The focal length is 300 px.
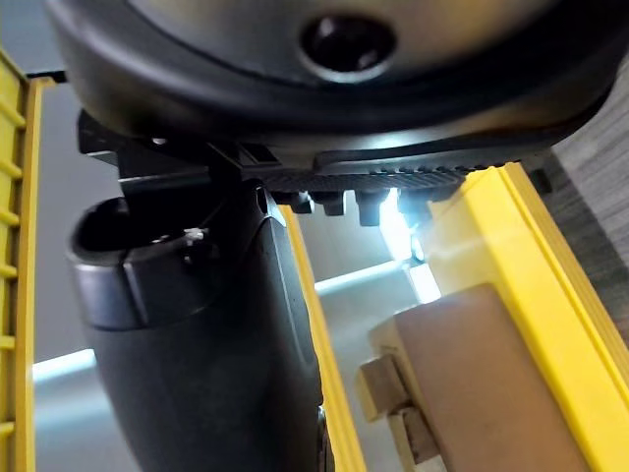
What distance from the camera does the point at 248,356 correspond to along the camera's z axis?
57mm

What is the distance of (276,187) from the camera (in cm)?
9.2

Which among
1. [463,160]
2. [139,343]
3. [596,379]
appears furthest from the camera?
[596,379]

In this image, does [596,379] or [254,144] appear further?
[596,379]

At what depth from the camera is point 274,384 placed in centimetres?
6.2

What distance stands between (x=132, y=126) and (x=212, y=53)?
24mm

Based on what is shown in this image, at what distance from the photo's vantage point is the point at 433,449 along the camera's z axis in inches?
24.77

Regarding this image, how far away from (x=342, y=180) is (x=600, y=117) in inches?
33.69

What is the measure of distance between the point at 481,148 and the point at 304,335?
0.06 metres

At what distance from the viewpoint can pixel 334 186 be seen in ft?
0.30

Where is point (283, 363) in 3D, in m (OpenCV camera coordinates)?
(-0.008, 0.026, 0.064)

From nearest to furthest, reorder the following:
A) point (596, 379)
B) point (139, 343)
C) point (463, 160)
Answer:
1. point (139, 343)
2. point (463, 160)
3. point (596, 379)

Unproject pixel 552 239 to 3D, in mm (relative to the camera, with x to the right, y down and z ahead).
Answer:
(450, -4, 576)

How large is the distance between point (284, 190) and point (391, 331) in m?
0.67

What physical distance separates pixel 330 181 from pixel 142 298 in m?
0.06

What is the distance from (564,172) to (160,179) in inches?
37.46

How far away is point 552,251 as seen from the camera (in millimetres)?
571

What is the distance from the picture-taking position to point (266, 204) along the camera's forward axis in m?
0.07

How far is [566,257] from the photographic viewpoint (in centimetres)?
56.6

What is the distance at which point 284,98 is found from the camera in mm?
51

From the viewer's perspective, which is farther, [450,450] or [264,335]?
[450,450]

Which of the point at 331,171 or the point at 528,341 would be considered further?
the point at 528,341

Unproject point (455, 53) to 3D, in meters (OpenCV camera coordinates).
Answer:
(0.021, -0.029, 0.047)
